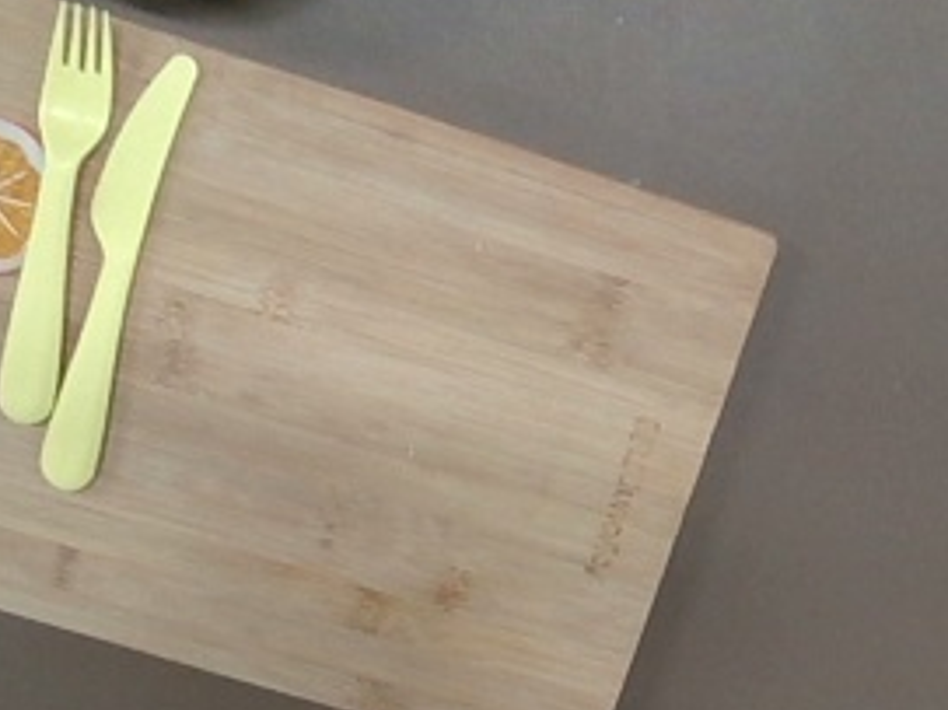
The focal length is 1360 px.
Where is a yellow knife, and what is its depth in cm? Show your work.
Location: (127, 187)
Opposite edges: (56, 487), (161, 70)
Size in the image = sqrt((161 - 56)^2 + (487 - 70)^2) = 430 px
Physical size ≈ 16.5 cm
Depth = focal length * physical size / size in the image = 1360 * 16.5 / 430 = 52.2 cm
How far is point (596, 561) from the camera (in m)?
0.55
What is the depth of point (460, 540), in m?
0.54
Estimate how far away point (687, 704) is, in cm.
57.3
